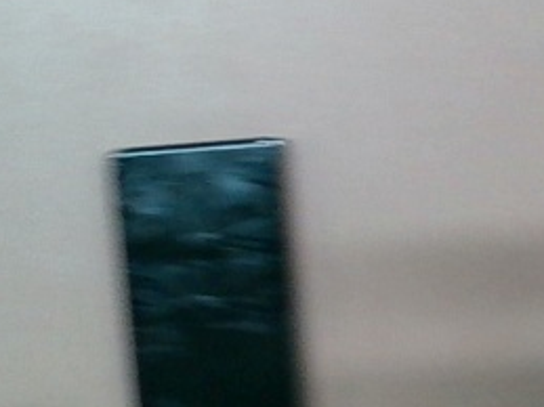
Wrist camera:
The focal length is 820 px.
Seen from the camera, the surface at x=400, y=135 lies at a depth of 34.3 cm.
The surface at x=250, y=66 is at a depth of 34.8 cm.
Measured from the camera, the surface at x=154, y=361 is 36.8 cm away.
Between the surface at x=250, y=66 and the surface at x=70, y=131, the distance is 8.2 cm.
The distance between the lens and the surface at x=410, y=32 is 33.7 cm.
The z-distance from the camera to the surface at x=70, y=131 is 36.2 cm.
